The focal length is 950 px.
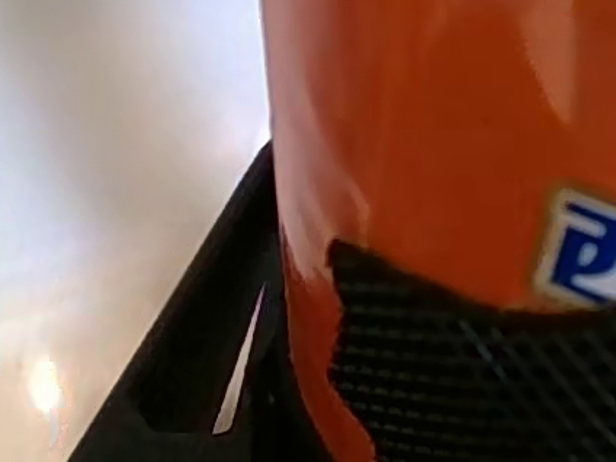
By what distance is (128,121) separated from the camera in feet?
1.918

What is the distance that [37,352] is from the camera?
26.98 inches

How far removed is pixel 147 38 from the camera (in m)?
0.546

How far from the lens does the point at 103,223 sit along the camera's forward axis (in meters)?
0.645

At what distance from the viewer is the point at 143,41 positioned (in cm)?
54.6

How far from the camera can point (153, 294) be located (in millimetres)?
700

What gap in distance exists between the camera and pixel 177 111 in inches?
23.42

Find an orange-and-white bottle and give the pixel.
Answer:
(510, 55)

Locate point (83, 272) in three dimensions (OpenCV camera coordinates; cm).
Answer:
(-15.1, 2.8, 67.5)

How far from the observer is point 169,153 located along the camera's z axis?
61.9cm
